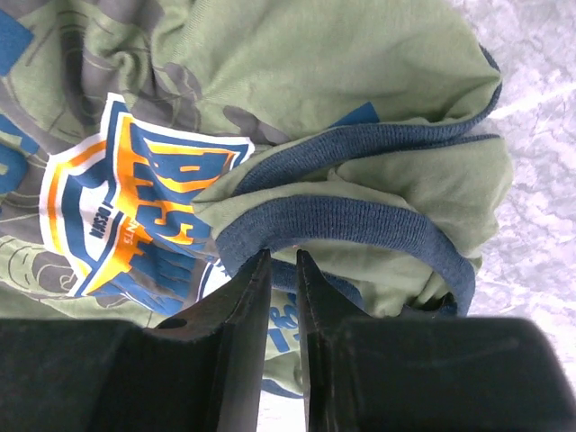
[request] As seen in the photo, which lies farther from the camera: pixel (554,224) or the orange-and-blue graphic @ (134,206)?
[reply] pixel (554,224)
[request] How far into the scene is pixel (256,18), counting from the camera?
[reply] about 0.111 metres
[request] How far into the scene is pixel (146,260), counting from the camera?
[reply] about 0.174 metres
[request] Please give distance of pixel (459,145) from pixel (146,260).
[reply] about 0.149 metres
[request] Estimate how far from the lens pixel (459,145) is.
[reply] about 0.129 metres
